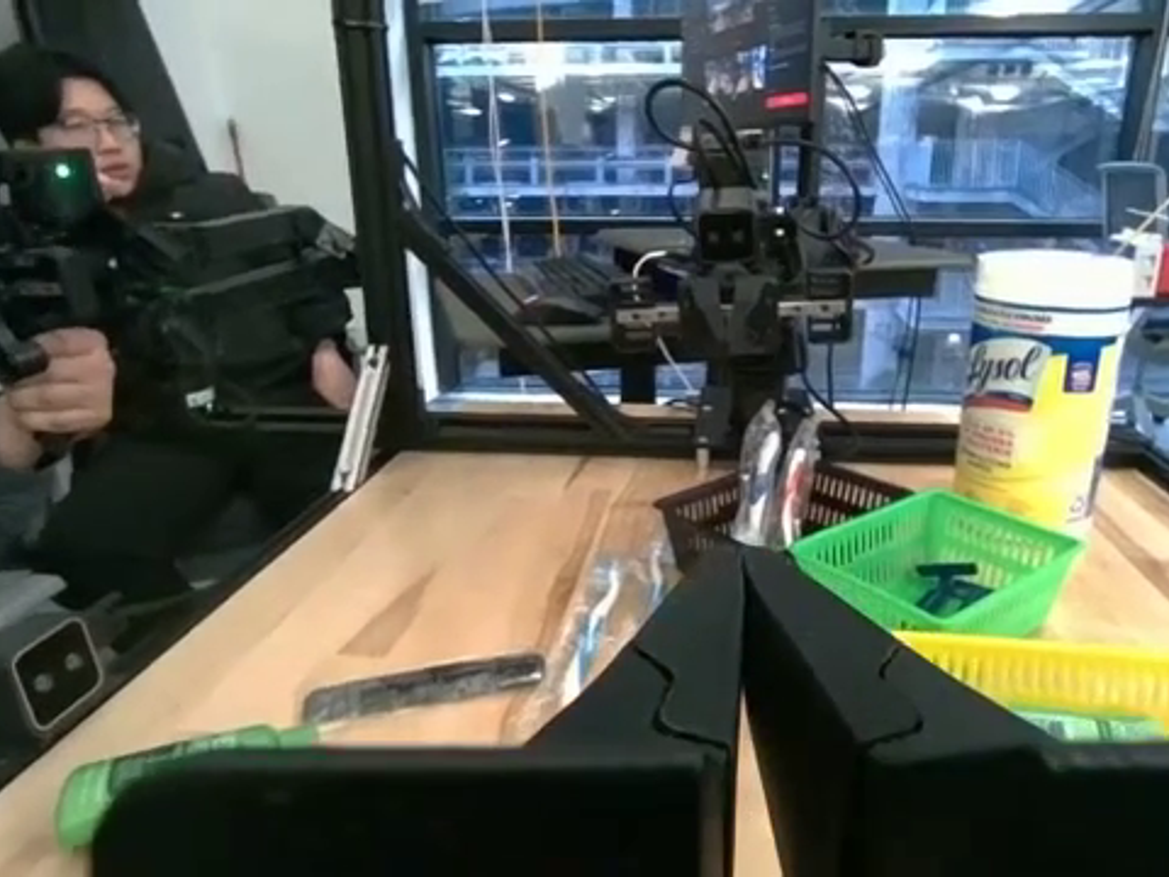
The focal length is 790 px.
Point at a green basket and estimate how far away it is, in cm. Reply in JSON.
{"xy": [936, 527], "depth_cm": 56.1}
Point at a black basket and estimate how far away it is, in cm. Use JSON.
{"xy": [848, 495], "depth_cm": 60.6}
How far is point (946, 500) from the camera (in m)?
0.559
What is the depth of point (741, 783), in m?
0.379
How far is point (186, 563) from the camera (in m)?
1.376
